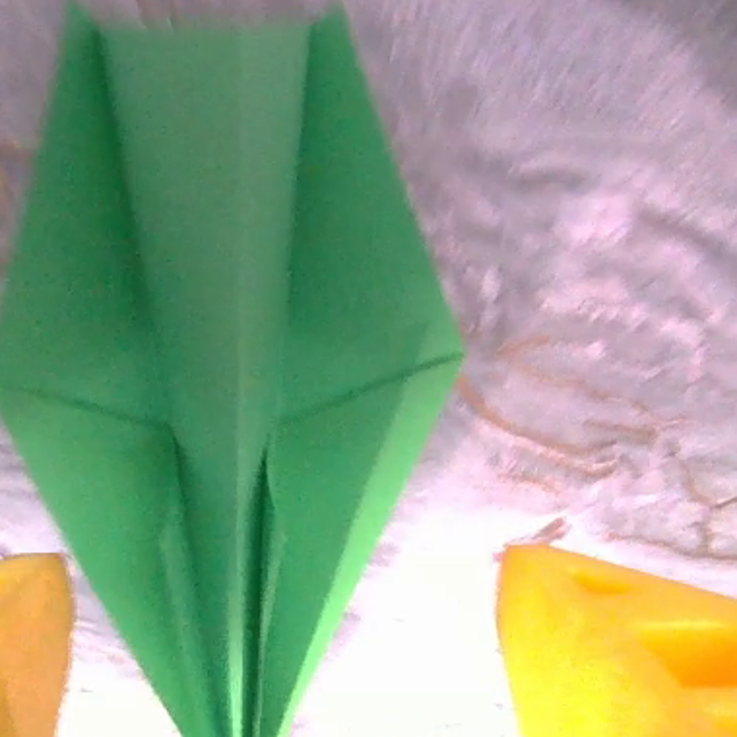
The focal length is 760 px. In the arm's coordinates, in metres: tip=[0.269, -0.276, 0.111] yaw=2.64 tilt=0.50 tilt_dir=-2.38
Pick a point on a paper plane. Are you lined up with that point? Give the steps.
Paper plane: pixel (222, 361)
Spot straight below the gripper: (223, 473)
Gap right in the image ≈ 0.000 m
Gap up in the image ≈ 0.025 m
Image right, in the arm's axes = (cos(yaw), sin(yaw)) = (cos(2.64), sin(2.64)) = (-0.877, 0.481)
Image up, in the arm's axes = (-sin(yaw), cos(yaw)) = (-0.481, -0.877)
Move = gap right × image right + gap up × image up = 0.000 × (-0.877, 0.481) + 0.025 × (-0.481, -0.877) = (-0.012, -0.022) m
Goal = tip + move = (0.269, -0.276) + (-0.012, -0.022) = (0.257, -0.298) m
Distance to move = √((-0.012)² + (-0.022)²) = 0.025 m
Lined up (within 0.02 m)? 0.025 ≥ 0.02, so no
